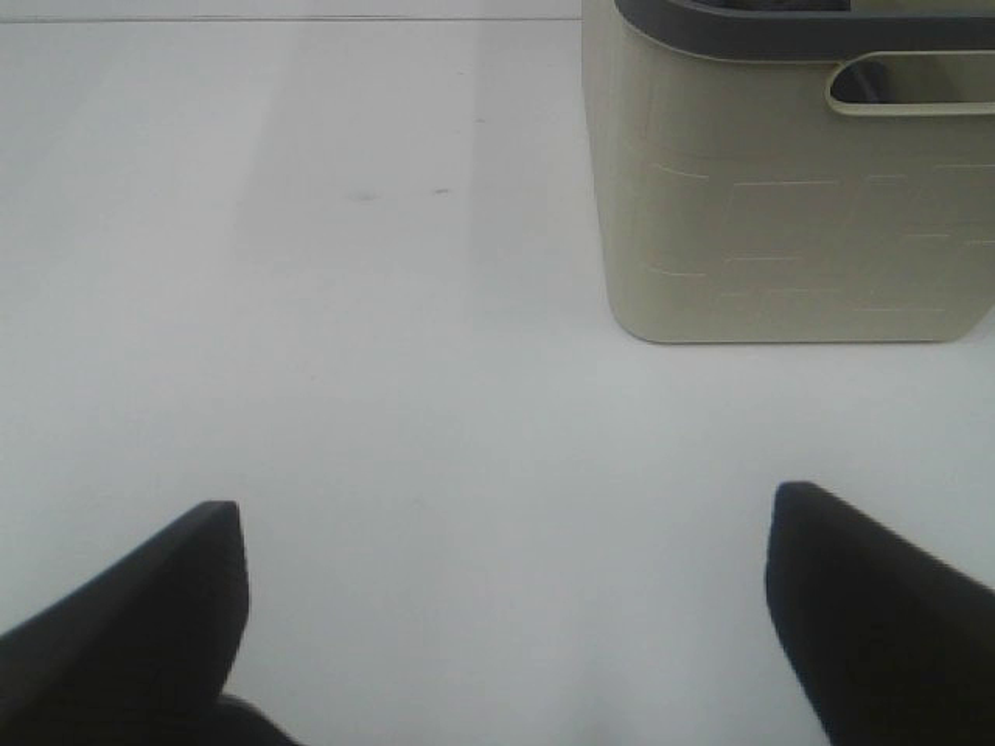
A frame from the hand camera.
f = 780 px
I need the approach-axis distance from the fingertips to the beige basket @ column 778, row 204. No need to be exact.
About 0.25 meters, forward only.
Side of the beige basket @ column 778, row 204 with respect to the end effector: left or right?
The beige basket @ column 778, row 204? right.
